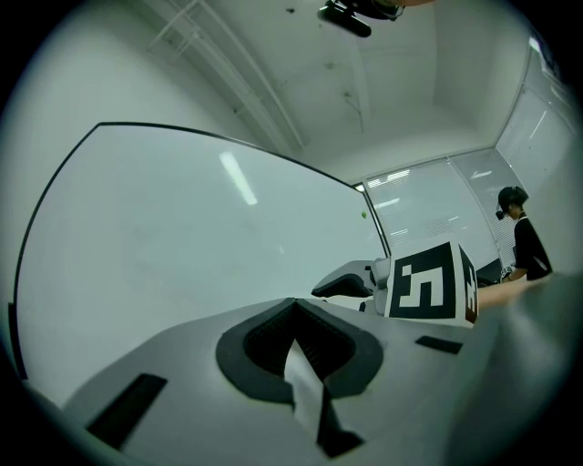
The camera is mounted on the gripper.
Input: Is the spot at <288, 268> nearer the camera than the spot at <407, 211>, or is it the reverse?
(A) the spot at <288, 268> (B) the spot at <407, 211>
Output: A
